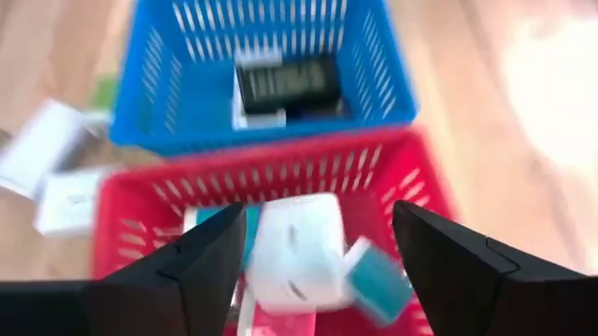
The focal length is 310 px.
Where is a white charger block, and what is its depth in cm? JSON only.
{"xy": [295, 269], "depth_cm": 13.0}
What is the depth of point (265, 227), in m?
0.141
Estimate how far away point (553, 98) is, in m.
0.221
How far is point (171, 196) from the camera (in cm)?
15.6
